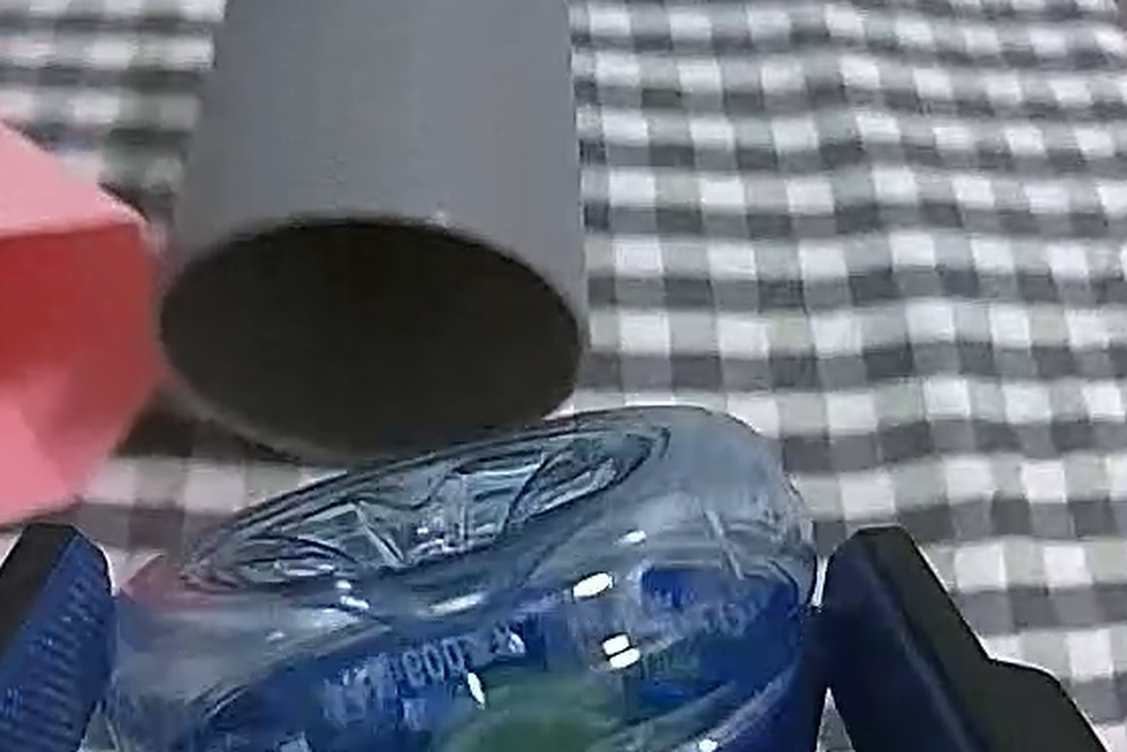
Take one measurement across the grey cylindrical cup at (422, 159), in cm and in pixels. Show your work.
Actual span ~ 6.3 cm
Endpoints: (187, 159), (576, 159)
Span in the image = 576 - 187 = 389 px
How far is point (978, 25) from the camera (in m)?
0.31
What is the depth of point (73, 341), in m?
0.22
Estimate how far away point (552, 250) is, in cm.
18.7
